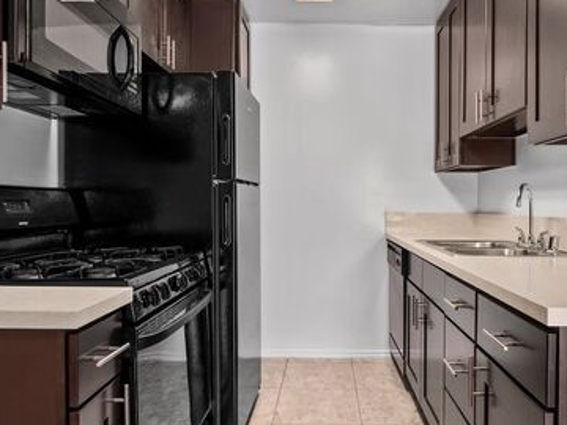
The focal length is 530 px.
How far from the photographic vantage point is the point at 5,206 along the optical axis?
189 centimetres

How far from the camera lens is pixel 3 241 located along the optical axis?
1.86 meters

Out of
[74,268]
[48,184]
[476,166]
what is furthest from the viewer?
[476,166]

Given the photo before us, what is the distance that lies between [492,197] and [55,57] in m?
2.71

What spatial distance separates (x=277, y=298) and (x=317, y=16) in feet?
6.31

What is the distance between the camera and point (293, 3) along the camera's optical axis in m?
3.27

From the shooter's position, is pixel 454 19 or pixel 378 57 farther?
pixel 378 57

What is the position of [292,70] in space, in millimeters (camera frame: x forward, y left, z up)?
(3668, -66, 985)

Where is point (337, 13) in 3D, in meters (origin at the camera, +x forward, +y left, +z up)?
(3.42, -0.36, 1.29)

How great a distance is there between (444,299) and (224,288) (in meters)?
0.93

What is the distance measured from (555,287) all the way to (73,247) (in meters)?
1.84

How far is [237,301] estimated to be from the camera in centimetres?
236

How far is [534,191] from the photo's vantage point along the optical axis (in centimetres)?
267

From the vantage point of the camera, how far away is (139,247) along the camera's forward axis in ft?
7.45

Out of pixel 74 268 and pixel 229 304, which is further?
pixel 229 304

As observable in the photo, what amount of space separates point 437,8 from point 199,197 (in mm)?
2062

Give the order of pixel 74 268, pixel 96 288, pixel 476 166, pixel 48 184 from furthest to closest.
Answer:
pixel 476 166 > pixel 48 184 > pixel 74 268 > pixel 96 288

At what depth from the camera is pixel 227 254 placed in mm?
2352

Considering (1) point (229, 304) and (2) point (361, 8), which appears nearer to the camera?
(1) point (229, 304)

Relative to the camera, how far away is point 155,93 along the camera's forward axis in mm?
2324

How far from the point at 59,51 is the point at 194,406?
4.35 ft

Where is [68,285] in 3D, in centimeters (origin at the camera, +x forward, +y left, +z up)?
(144, 56, -19)

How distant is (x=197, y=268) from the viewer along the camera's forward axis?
83.4 inches
